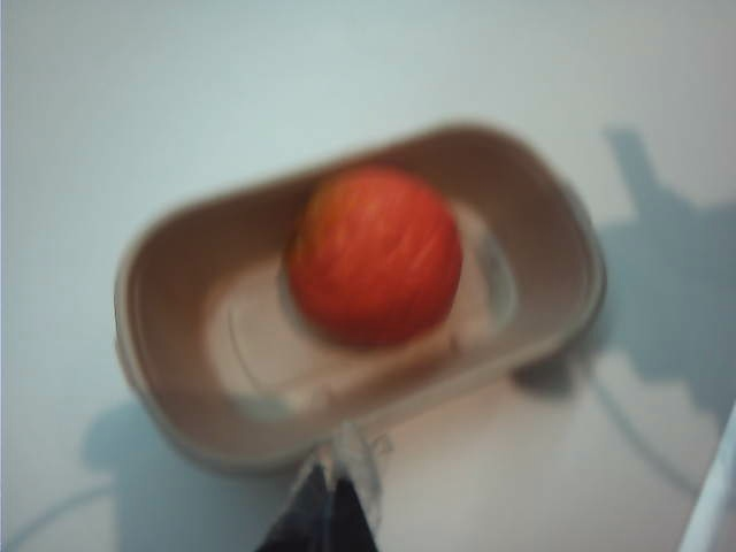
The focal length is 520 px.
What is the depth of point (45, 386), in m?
0.23
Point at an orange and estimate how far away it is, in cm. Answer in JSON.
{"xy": [375, 255], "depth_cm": 18.3}
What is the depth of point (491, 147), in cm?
23.6
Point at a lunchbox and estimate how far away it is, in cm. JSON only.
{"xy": [151, 346], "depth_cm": 19.7}
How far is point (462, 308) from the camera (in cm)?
25.1
